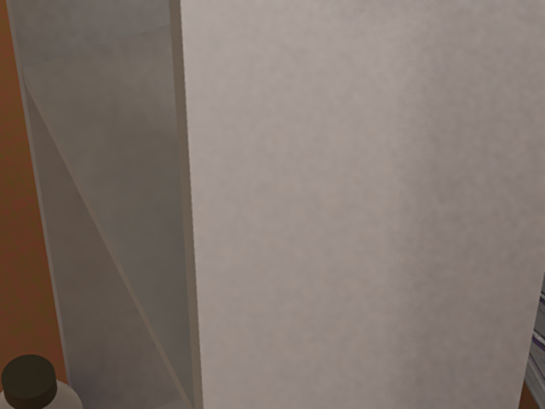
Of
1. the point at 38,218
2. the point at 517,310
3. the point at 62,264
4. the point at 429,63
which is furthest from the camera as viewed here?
the point at 38,218

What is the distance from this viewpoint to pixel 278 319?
0.619 metres

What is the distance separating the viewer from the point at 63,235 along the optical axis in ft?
2.925

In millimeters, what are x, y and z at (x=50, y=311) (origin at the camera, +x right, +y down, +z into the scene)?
(-150, 72, 1109)

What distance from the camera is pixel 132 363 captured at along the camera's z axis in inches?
39.39

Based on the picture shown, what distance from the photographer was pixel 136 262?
71.3 centimetres

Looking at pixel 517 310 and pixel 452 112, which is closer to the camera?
pixel 452 112

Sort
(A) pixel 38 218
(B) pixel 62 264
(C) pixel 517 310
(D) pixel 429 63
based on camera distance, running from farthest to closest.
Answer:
(A) pixel 38 218, (B) pixel 62 264, (C) pixel 517 310, (D) pixel 429 63

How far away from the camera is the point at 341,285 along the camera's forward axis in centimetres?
62.1

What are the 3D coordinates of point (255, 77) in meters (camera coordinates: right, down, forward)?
(-0.006, -0.040, 0.520)

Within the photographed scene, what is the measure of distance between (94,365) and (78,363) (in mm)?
11

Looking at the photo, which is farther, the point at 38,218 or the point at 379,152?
the point at 38,218

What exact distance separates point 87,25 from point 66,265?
17.0 centimetres

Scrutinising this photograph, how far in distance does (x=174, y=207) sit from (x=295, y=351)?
122 mm

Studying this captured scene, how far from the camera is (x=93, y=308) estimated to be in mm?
947

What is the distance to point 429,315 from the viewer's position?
2.173 feet

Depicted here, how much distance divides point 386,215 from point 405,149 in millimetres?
33

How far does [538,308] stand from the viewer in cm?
97.4

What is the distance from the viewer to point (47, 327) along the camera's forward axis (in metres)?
1.100

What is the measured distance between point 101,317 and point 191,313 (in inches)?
14.06

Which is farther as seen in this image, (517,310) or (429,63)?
(517,310)

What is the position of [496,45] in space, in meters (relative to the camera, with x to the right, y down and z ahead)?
(0.076, -0.054, 0.560)

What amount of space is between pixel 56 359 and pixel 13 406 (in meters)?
0.167
